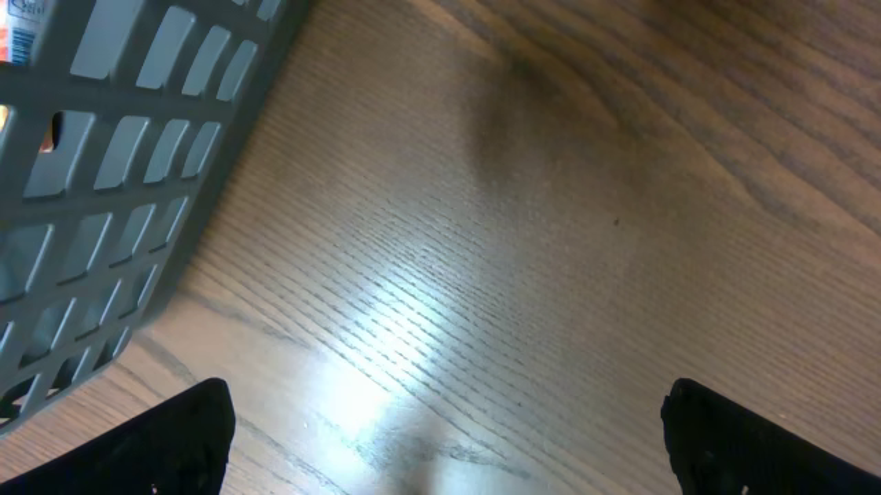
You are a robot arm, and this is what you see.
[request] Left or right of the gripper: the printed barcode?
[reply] left
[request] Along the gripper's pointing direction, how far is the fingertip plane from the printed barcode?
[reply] approximately 3.9 cm
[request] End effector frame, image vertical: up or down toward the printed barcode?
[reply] up
